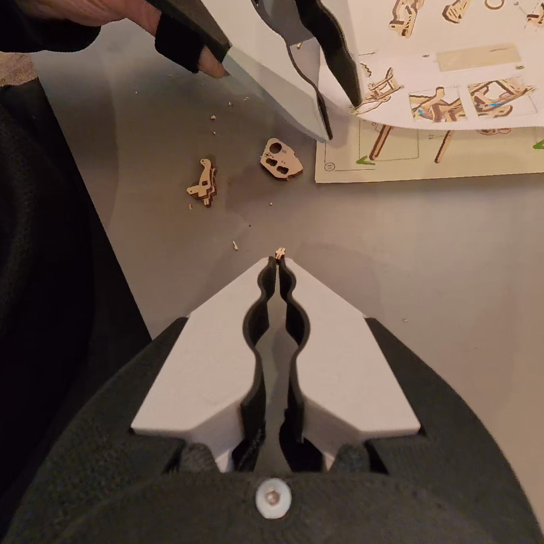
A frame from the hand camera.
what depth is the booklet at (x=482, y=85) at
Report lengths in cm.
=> 17.5 cm
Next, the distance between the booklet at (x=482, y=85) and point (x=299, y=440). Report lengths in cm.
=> 21.9 cm
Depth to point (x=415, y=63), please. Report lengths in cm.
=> 19.4 cm
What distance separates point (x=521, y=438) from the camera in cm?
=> 13.1 cm
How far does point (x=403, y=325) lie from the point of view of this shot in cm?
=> 15.6 cm
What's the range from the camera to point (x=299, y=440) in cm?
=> 14.6 cm
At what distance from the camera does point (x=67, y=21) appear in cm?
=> 20.0 cm
